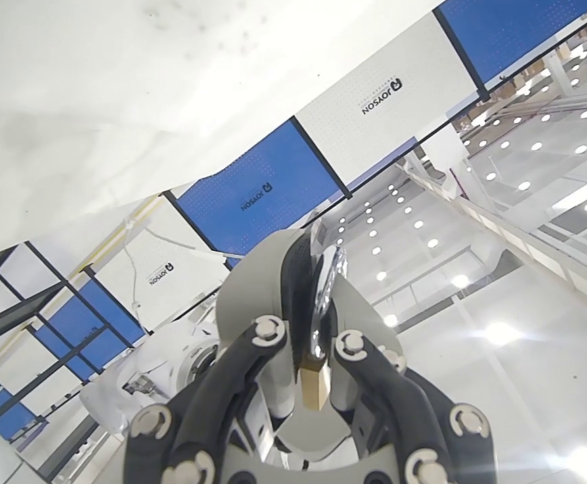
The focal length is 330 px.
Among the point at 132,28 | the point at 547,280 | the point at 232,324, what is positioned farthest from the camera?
the point at 547,280

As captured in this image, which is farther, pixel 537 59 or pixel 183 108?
pixel 537 59

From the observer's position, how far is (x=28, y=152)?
0.564 feet

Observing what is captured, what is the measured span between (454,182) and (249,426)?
286.73 inches

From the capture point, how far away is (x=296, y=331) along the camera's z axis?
116 millimetres

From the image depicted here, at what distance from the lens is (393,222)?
7534 millimetres

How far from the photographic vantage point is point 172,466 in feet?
0.20

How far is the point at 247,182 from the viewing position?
9.938ft

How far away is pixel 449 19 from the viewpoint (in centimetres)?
224.8

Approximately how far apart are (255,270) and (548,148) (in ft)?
24.86

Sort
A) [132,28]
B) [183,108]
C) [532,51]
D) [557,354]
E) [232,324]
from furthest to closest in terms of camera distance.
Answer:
[557,354], [532,51], [183,108], [132,28], [232,324]

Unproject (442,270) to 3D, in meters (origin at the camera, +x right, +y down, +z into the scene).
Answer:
(2.819, 0.524, 5.900)

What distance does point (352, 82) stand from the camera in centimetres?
255.4

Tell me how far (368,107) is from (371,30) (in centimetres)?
240.9

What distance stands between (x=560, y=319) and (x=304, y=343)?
5489 millimetres

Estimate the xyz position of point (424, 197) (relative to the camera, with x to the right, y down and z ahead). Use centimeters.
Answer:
(303.8, -105.0, 738.4)

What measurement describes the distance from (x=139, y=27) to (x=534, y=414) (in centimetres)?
521.3

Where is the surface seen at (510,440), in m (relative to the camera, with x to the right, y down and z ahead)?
(2.730, 2.494, 3.613)

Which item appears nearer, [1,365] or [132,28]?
[132,28]

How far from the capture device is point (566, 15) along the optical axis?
2047mm

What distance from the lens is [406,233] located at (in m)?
7.11

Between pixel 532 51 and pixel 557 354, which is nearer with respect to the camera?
pixel 532 51

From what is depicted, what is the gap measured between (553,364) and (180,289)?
4.81m
